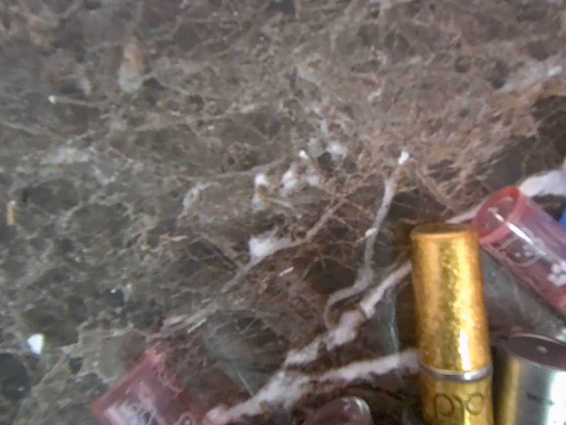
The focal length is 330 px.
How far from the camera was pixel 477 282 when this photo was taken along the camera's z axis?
0.255 ft

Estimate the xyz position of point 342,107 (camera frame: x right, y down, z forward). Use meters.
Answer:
(0.017, -0.028, 0.092)

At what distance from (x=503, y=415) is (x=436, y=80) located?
0.089 metres

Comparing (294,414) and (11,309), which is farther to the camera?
(11,309)

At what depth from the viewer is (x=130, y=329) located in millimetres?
104

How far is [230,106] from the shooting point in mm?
96

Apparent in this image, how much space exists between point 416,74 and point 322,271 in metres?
0.059

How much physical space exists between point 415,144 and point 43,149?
101 mm

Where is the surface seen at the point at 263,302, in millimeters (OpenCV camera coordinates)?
(-5, 24, 99)

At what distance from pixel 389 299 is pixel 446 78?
0.204 ft

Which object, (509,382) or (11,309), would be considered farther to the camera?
(11,309)

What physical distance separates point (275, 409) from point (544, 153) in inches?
4.27

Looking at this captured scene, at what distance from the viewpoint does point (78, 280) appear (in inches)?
4.10

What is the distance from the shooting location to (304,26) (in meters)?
0.092

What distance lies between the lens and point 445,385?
0.260 ft

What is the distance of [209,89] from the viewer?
0.096 meters

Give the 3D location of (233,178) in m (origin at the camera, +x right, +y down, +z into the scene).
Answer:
(-0.013, -0.009, 0.097)

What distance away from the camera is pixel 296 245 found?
0.097 metres

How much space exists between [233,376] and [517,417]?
8.0cm

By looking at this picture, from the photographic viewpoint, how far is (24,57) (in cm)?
10.1
